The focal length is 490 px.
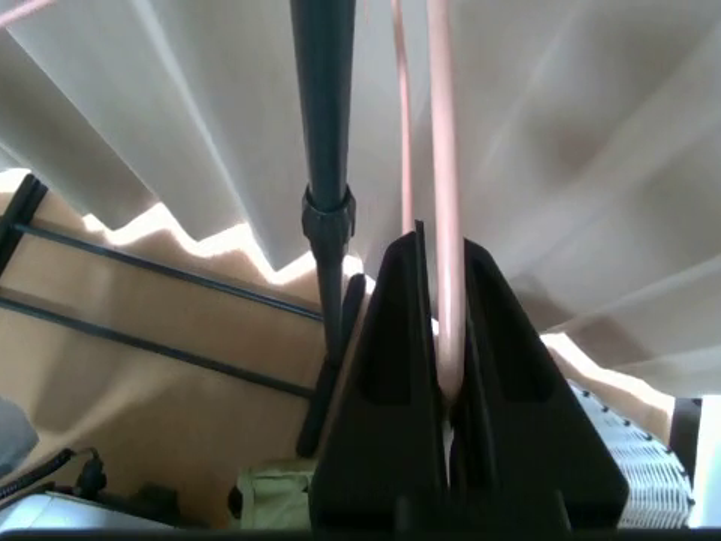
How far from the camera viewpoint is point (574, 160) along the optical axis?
480 mm

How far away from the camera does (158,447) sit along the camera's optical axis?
96.9cm

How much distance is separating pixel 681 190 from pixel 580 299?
0.366 meters

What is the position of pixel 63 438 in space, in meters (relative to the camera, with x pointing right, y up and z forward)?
(-0.557, -0.316, 0.964)

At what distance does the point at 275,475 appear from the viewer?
54.7 cm

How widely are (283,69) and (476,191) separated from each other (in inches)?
10.46

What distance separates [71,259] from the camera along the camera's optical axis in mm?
1049

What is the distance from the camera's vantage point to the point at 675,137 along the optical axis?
0.410m

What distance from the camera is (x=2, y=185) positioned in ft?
3.539

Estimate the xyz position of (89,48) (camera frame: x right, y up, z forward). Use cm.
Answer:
(-26.8, 22.1, 50.7)

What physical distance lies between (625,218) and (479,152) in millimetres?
211

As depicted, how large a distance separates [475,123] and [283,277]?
2.207 ft

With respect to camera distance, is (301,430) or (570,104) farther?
(301,430)

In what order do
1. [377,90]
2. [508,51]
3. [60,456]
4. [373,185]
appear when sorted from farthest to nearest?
[60,456] > [373,185] > [377,90] > [508,51]

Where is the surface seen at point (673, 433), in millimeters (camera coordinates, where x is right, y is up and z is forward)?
(677, -353, 999)

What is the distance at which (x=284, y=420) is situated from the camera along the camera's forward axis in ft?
3.259

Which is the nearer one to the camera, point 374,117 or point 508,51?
point 508,51

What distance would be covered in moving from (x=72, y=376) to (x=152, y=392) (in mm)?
155

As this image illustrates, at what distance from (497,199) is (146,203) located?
0.673m

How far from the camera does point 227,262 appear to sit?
1060 mm

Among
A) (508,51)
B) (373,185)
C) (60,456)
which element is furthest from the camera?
(60,456)

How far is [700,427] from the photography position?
95.5 cm
